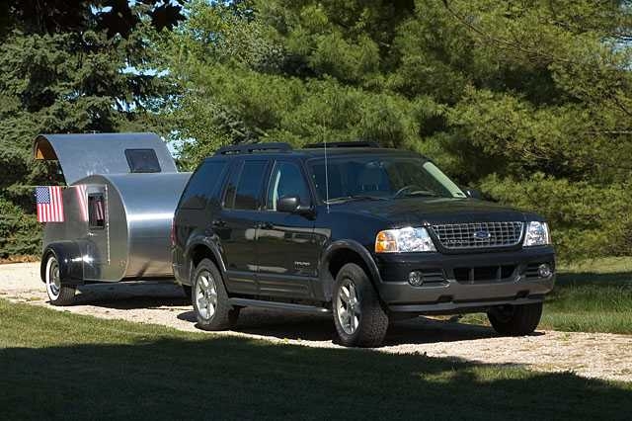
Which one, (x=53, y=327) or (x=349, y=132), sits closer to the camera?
(x=53, y=327)

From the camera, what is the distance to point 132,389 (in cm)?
888

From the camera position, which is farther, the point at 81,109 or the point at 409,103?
the point at 81,109

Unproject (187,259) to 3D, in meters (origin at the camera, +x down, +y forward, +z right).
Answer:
(0.57, 15.07, -1.50)

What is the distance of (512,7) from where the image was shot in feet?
69.8

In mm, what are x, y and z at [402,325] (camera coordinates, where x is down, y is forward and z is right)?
(1298, 14609, 975)

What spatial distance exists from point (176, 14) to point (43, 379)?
9.67 feet

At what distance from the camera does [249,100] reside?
97.3ft

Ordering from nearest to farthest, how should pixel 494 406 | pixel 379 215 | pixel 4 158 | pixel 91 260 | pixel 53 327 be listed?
pixel 494 406, pixel 379 215, pixel 53 327, pixel 91 260, pixel 4 158

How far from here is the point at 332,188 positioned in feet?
43.1

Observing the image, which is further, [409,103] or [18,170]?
[18,170]

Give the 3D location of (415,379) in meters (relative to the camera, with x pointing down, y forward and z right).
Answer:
(1.21, 9.26, 0.71)

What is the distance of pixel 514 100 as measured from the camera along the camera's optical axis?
68.8ft

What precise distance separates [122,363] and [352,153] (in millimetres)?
3969

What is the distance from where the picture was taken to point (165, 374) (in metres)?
9.88

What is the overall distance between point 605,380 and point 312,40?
21.3 meters

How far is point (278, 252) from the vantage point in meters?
13.4

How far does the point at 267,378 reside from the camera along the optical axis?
9.52 m

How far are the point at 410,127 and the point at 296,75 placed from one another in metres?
6.94

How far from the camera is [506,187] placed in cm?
2295

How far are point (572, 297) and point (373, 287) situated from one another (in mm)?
7989

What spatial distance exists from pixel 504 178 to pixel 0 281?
10.00 meters

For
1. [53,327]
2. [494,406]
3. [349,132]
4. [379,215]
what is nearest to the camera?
[494,406]
